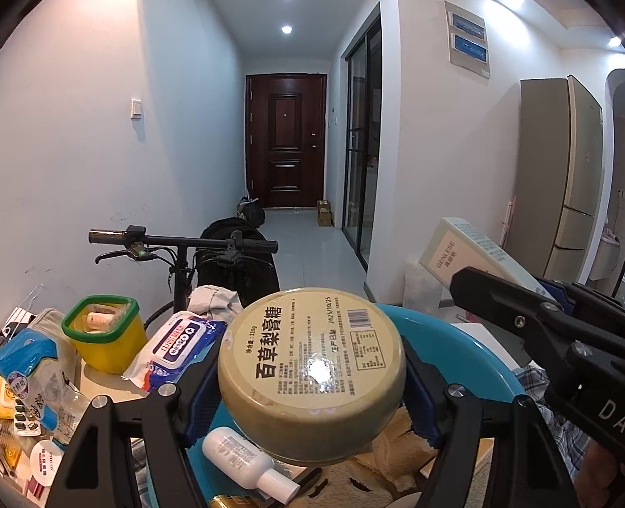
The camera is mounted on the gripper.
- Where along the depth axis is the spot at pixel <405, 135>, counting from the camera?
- approximately 1192 millimeters
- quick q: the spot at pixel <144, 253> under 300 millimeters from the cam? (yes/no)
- no
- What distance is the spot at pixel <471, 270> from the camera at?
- approximately 93 millimeters
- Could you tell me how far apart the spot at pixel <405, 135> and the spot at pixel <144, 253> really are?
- approximately 1279 millimeters
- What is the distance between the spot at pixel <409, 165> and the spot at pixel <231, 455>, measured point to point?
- approximately 1408 millimeters
